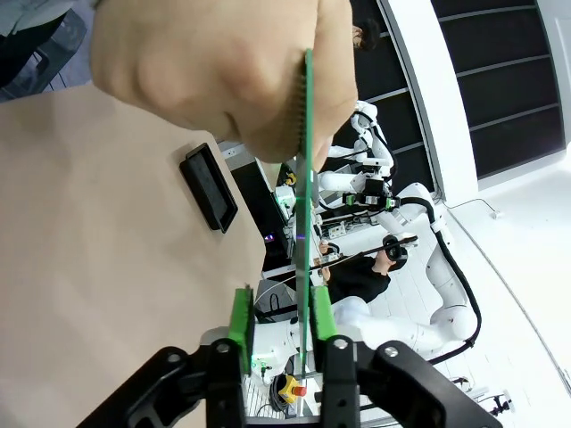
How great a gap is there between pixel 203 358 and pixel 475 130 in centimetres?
540.2

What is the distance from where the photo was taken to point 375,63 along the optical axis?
13.520 feet

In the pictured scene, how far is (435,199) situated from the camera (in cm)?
482.4

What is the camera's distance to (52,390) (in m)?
0.225

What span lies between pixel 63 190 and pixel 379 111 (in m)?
4.682

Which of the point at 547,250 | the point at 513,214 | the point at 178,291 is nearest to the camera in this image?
the point at 178,291

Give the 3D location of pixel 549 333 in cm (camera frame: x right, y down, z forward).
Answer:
(244.2, 106.3, 212.6)

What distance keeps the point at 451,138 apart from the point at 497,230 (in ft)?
4.986

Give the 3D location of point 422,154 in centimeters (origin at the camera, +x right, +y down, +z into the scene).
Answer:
(213.6, -99.8, 464.9)

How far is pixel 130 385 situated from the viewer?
0.268ft

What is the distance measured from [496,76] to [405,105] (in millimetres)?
1672

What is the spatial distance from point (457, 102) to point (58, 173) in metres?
4.943

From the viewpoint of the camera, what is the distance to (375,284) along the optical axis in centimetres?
268.1

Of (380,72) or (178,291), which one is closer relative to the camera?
(178,291)

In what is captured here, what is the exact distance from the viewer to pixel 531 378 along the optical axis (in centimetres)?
191.3

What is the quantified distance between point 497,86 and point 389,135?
203.7 cm

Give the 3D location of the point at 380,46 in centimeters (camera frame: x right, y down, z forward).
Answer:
(135.4, -243.7, 399.7)

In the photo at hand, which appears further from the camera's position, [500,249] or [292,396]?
[500,249]

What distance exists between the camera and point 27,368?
0.685 ft

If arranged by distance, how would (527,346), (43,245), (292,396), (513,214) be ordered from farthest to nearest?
(513,214), (527,346), (292,396), (43,245)

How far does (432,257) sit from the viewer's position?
92.7 cm

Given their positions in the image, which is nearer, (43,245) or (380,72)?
(43,245)

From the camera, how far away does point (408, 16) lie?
3.605 meters
